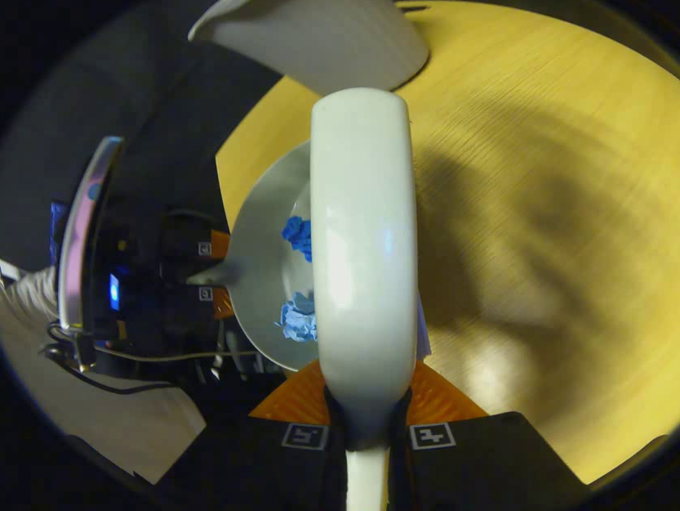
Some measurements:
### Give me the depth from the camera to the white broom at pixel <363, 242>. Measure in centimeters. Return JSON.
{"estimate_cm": 8.6}

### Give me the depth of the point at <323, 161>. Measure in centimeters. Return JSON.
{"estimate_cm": 8.7}

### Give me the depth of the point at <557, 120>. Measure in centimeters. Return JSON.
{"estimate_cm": 12.5}

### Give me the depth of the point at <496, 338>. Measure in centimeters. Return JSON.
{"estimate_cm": 15.0}

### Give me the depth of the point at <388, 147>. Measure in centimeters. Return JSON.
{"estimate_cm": 8.3}

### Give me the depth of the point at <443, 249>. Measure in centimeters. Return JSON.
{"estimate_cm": 18.5}

